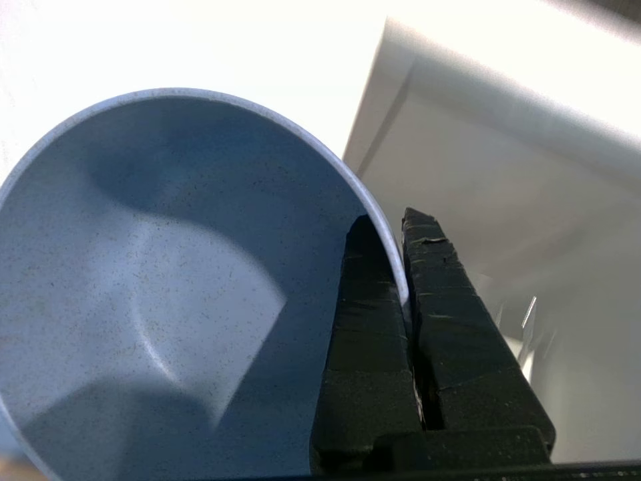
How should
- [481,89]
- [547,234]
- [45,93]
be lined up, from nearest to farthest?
[45,93]
[481,89]
[547,234]

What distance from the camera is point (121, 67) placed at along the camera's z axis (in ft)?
0.993

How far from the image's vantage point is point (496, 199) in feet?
1.795

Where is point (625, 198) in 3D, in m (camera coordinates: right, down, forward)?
(0.352, -0.049, 0.467)

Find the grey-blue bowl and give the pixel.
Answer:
(149,281)

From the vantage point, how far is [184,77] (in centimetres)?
31.1

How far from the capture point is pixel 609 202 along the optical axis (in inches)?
19.04

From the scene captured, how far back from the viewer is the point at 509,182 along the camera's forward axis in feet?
1.662

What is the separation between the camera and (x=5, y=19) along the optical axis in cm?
30.1

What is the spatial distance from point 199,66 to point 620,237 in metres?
0.537

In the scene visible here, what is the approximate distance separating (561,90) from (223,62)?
1.026 ft

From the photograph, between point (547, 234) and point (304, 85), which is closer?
point (304, 85)

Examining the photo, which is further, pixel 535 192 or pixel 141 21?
pixel 535 192

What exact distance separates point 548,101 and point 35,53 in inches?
16.02

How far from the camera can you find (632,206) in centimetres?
47.4

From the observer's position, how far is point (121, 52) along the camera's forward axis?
0.307 meters

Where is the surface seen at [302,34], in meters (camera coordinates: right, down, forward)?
(-0.015, -0.167, 0.355)

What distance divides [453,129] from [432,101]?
0.046 m
